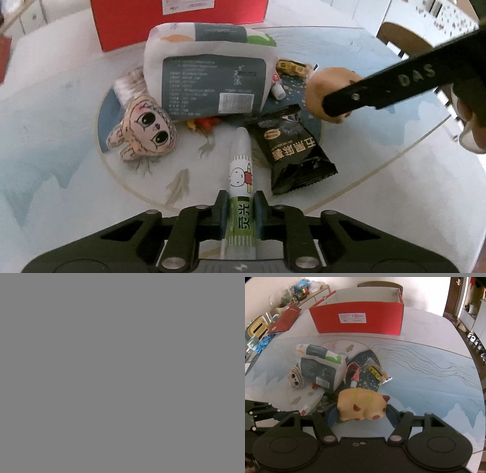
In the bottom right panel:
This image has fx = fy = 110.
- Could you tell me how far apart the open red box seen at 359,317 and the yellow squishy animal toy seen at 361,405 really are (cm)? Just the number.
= 25.0
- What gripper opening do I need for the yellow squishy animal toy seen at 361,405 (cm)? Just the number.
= 3.9
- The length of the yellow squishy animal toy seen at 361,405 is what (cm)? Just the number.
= 6.2
